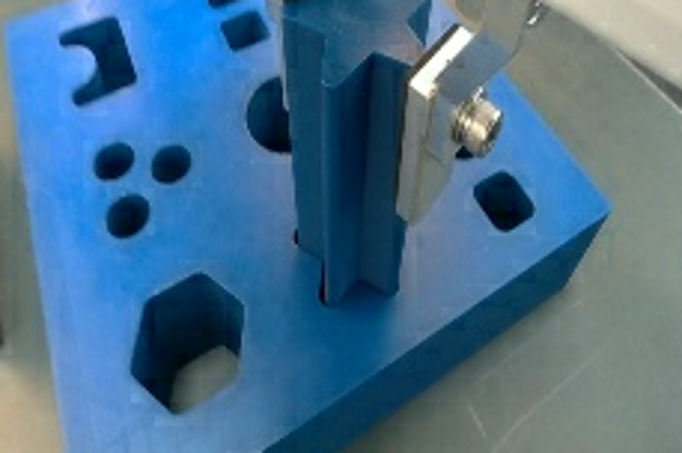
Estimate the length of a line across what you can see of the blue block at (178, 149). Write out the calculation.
Real size ≈ 24.2 cm
Opposite edges: (72, 1), (373, 419)
Size in the image = √((373 - 72)² + (419 - 1)²) = 515 px
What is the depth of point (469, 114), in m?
0.106
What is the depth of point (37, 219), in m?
0.198
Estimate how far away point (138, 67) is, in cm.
24.3
